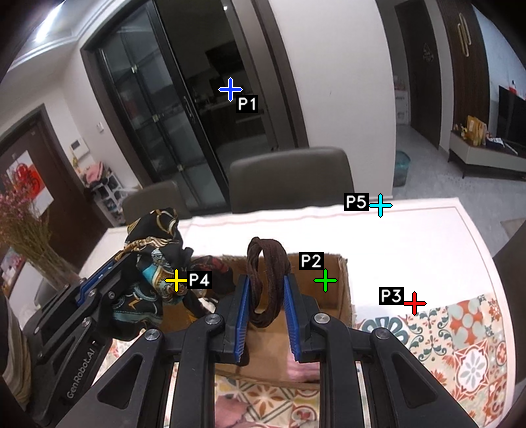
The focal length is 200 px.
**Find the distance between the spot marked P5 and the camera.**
452 mm

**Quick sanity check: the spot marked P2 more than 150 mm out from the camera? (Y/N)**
Y

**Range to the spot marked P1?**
2888 mm

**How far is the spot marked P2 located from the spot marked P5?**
311 mm

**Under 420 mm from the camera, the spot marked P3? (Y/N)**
Y

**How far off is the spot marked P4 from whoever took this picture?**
119 mm

